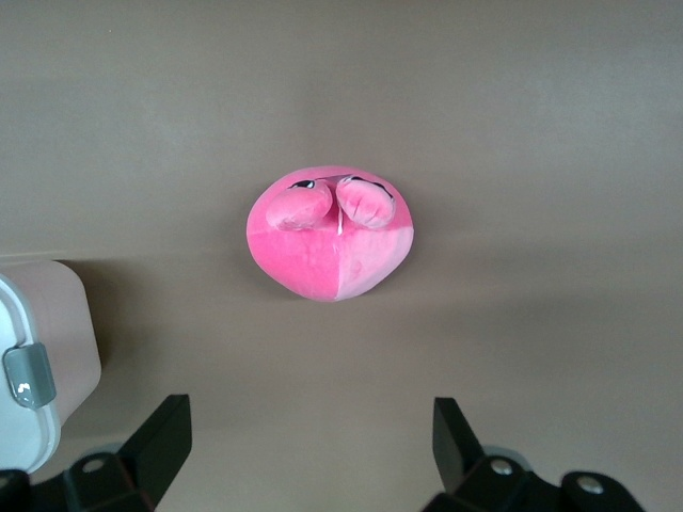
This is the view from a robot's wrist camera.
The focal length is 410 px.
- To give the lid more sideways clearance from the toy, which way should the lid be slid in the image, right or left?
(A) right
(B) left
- (B)
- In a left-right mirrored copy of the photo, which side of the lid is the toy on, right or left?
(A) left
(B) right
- (A)
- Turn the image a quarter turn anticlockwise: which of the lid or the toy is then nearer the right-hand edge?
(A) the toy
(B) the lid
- (B)
